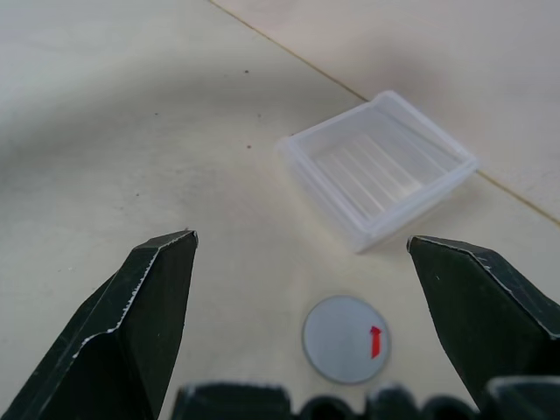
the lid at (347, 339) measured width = 1.8 inches
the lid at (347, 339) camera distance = 7.2 inches
